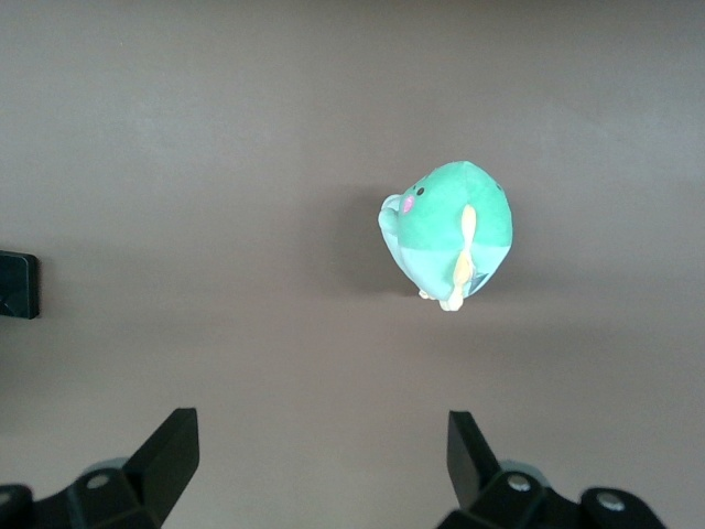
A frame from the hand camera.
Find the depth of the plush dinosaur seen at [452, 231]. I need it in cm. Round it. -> about 35cm
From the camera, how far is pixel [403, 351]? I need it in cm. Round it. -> about 56cm
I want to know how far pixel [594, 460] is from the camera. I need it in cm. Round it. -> about 58cm
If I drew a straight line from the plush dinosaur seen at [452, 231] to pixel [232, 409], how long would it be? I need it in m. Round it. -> about 0.40m
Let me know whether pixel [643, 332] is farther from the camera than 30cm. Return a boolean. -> true
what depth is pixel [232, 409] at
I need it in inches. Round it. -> about 23in
